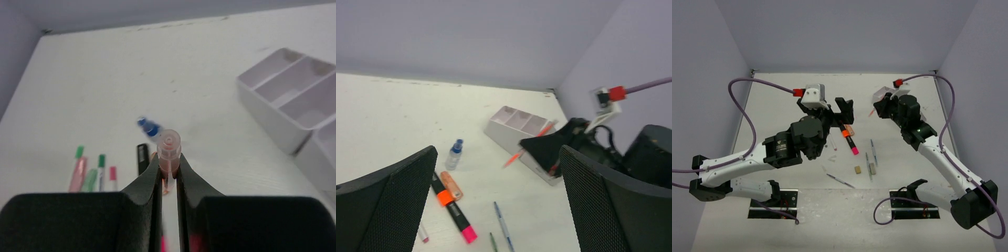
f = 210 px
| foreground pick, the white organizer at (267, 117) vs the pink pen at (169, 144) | the pink pen |
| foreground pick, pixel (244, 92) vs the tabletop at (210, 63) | pixel (244, 92) |
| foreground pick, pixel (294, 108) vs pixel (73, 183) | pixel (294, 108) |
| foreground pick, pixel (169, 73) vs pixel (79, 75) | pixel (169, 73) |
